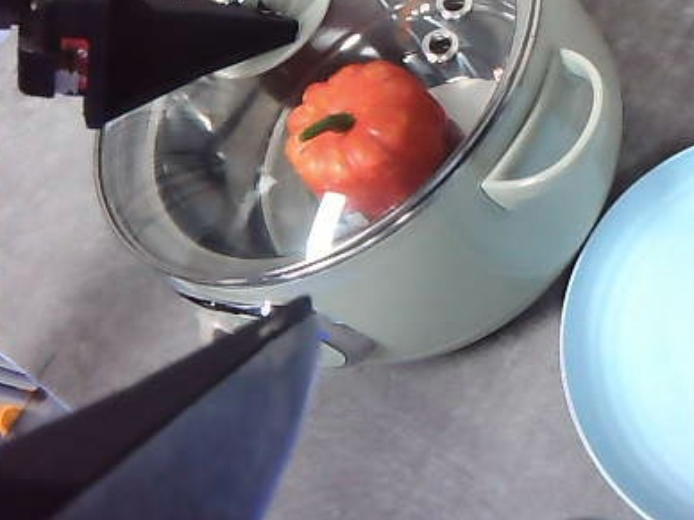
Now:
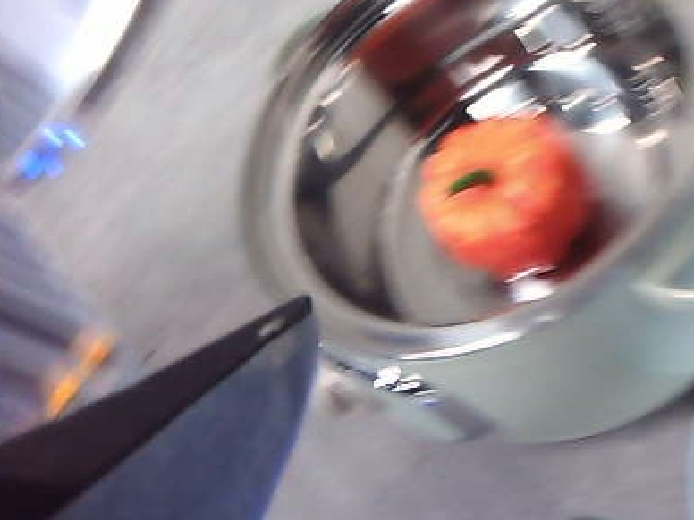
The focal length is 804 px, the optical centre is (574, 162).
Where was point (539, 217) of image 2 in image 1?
[397, 149]
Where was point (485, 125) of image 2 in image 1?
[342, 75]
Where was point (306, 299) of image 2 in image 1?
on the gripper
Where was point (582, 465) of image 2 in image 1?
[470, 373]
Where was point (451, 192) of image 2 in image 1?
[311, 136]
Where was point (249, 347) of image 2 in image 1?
on the gripper
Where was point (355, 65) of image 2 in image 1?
hidden
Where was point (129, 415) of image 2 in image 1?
on the gripper
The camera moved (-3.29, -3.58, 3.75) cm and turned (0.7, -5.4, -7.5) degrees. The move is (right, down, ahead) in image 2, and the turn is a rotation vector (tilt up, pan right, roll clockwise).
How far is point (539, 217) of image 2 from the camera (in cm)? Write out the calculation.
In image 1: (397, 149)
Lens distortion: small
Without the rotation = (397, 149) rotated by (-0.7, 5.4, 7.5) degrees = (477, 141)
Disparity in y = 141 − 217 = -76 px
Pixels from centre = 141 − 162 = -21 px
Depth = (focal length × move down − pixels from centre × move ahead) ÷ disparity = (804 × (-3.58) − (-21) × 3.75) ÷ (-76) = (-2878.32 − (-78.75)) ÷ (-76) = -2799.57 ÷ (-76) = 36.8 cm
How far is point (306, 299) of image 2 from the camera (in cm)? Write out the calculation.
In image 1: it moves with the camera, so can't triangulate
Depth by eye ≈ 14.5 cm
